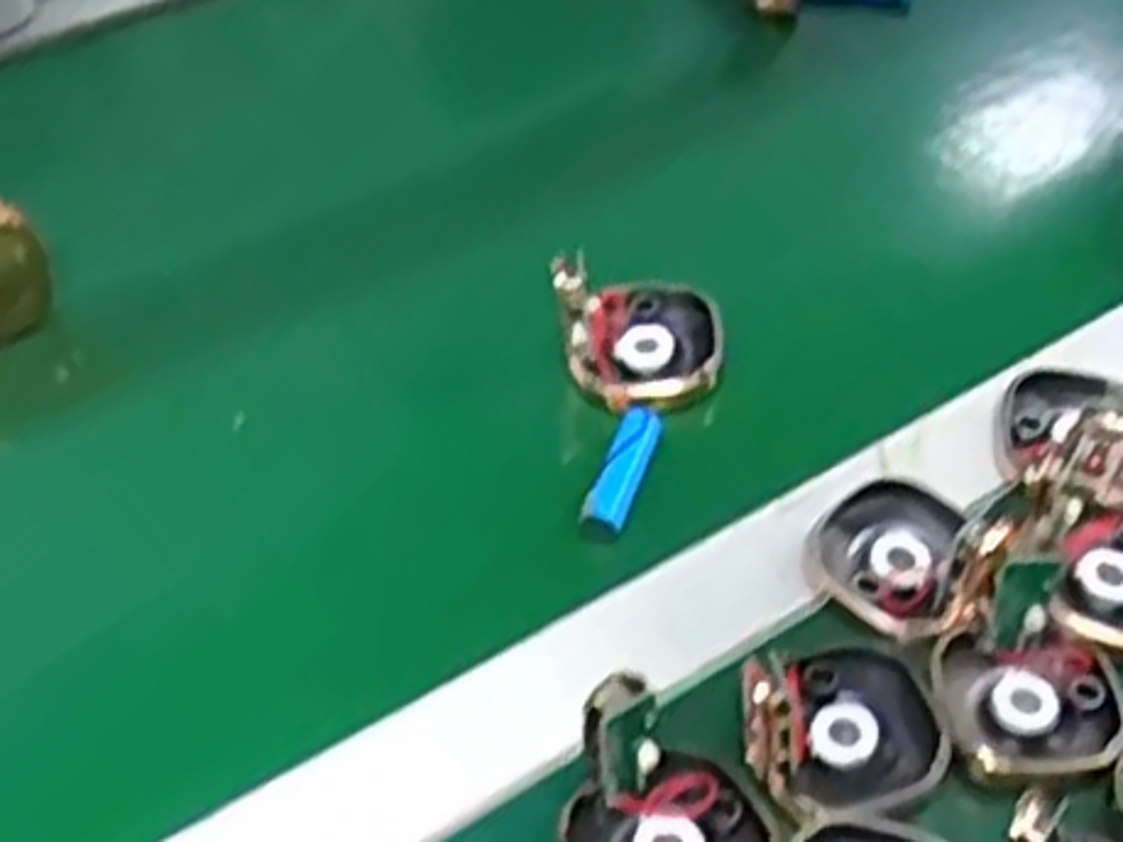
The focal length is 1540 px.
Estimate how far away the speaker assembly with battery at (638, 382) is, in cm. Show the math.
Endpoints: (581, 253), (614, 535)
Actual size ≈ 9.7 cm
Size in the image = √((614 − 581)² + (535 − 253)²) = 284 px
Depth = focal length × actual size ÷ size in the image = 1540 × 9.7 ÷ 284 = 52.6 cm
